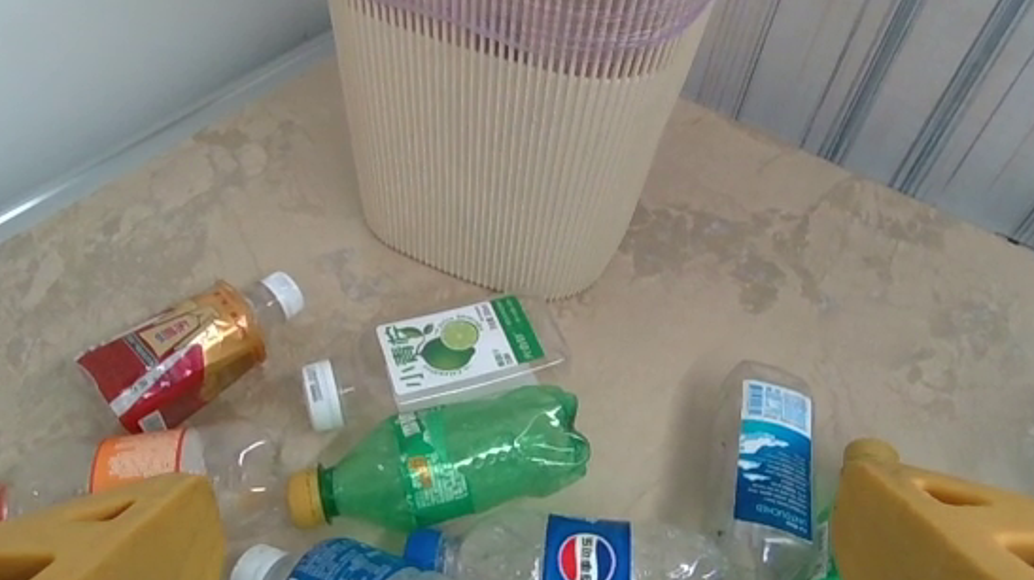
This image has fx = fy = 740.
The bin @ (522, 102) is the target. Which way does the loose white cap @ (324, 386) have to move in the image to reach it, right or left?
=> right
Relative to the bin @ (522, 102), where is the green bottle @ (448, 463) along the camera's left/right, up/down and forward/back axes? Measure in centimetres.
=> 3.8cm left; 19.0cm down; 2.5cm back
Taking the loose white cap @ (324, 386) as the fixed target, in which direction, right or left, must the Pepsi bottle @ (617, 577) travel within the frame?
=> left
Picture-wise, does getting the Pepsi bottle @ (617, 577) to the green bottle @ (448, 463) require moving it down or up?
=> up
